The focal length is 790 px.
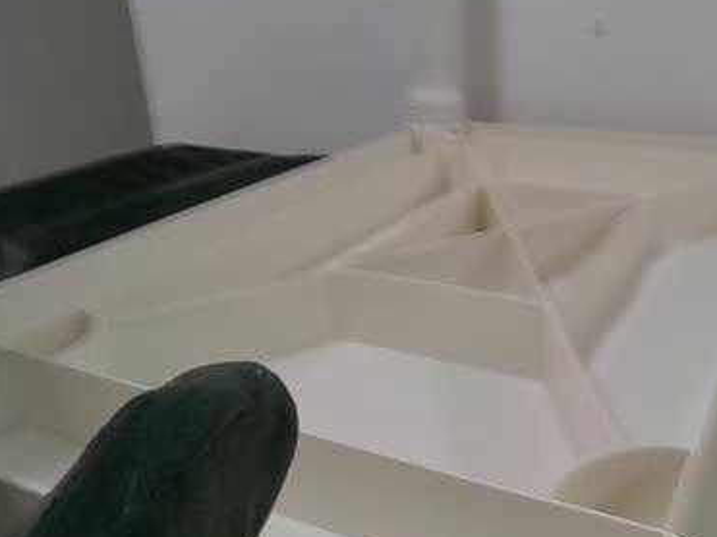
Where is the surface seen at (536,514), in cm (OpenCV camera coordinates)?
(4.0, 5.5, 16.9)

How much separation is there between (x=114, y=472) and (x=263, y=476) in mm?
27

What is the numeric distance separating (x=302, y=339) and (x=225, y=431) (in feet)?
0.88

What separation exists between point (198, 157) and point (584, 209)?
488mm

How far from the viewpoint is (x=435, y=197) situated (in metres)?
0.56

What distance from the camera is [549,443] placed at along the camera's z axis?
251 mm

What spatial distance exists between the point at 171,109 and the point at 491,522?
769mm

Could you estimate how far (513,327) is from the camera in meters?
0.31

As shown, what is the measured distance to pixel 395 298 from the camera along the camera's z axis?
1.113ft

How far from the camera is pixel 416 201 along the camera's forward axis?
0.55 metres

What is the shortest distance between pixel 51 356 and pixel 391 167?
323mm

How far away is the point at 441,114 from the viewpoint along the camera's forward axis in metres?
0.65

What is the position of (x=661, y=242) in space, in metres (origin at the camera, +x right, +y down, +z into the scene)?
(0.172, -0.015, 0.427)

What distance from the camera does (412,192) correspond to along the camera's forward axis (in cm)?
55.4

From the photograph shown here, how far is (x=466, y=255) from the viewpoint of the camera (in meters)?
0.39

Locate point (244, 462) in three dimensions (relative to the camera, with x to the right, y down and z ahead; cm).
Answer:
(-1.2, 2.1, 8.7)

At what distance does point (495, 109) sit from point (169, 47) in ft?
1.28

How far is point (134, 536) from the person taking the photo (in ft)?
0.21
